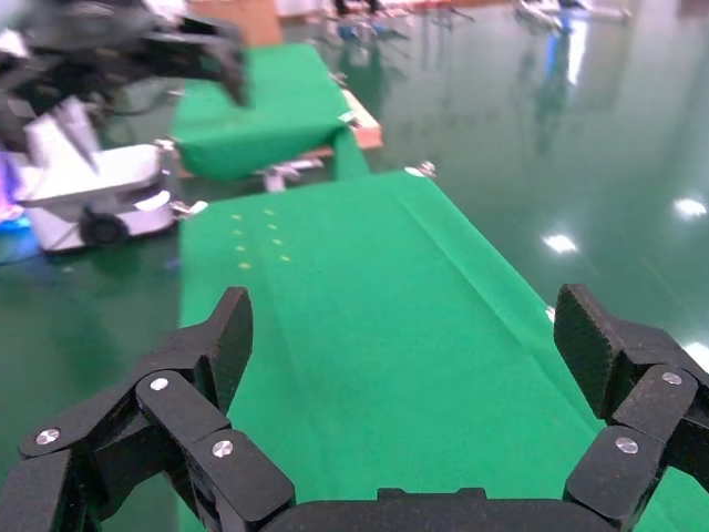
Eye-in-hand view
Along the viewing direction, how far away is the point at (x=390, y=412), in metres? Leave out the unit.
0.586
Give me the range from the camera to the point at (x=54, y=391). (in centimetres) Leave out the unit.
125.4
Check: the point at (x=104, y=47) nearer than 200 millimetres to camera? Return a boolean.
false
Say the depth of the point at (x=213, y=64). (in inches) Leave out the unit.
10.5
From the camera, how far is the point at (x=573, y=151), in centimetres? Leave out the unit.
203.4
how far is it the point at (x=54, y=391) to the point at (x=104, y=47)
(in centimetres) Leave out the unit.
124.1
